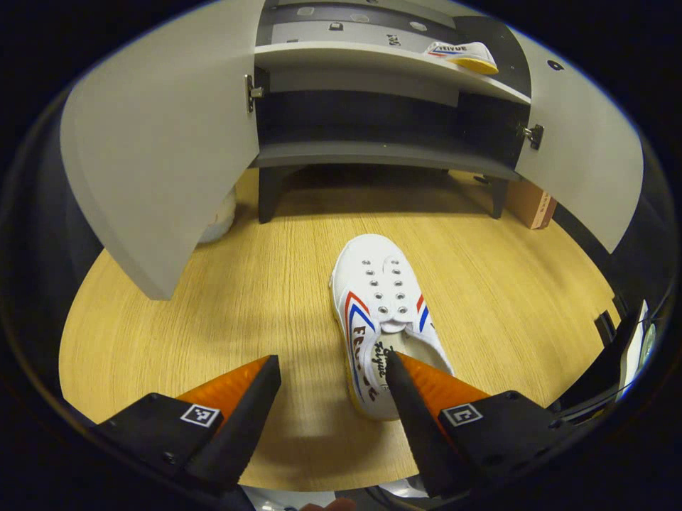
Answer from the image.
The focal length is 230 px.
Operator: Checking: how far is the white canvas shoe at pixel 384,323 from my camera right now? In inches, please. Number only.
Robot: 6.5
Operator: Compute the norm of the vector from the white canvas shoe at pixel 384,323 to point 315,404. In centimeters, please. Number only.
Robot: 9.9
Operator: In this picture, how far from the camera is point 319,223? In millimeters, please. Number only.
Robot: 327
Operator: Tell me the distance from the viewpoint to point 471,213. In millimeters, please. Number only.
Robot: 373
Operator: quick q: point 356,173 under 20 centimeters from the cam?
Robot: no
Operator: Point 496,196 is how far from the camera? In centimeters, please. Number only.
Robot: 33.4
